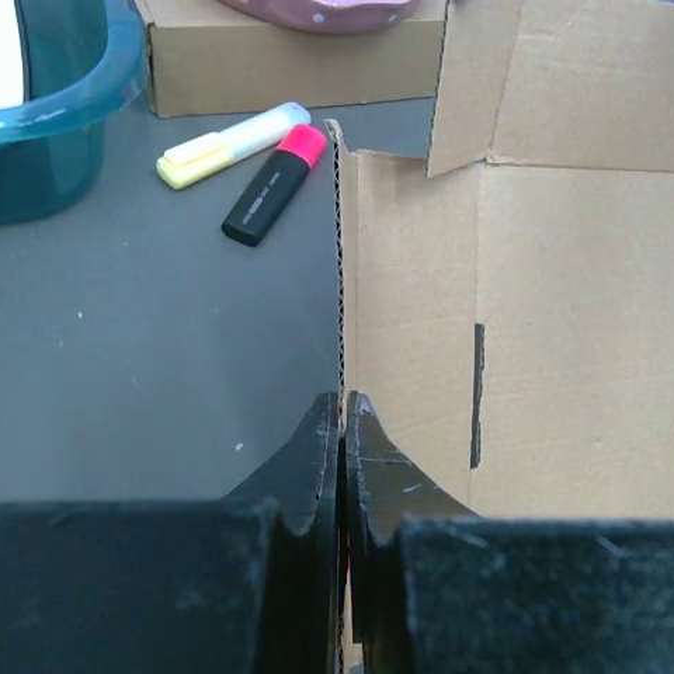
Can I get the width of the pink marker @ (x=287, y=167)?
About 0.026 m.

What depth does the camera see the box @ (x=218, y=59) at?
About 0.352 m.

How far is the pink marker @ (x=287, y=167) from me, looking through this camera?
About 0.345 m.

